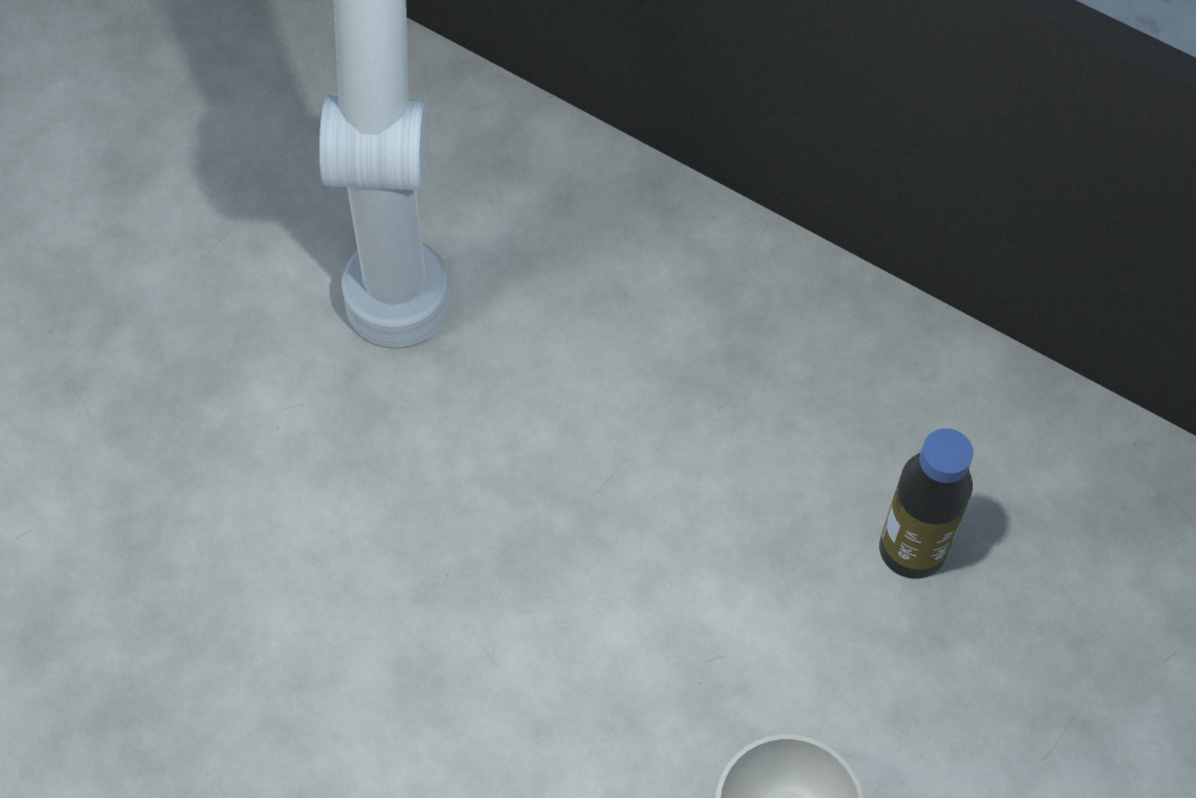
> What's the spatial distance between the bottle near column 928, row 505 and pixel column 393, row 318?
1.3 feet
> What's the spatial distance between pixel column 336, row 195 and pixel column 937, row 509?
1.6 feet
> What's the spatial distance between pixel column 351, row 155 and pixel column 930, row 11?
1.2 feet
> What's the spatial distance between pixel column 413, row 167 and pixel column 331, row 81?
1.0 feet
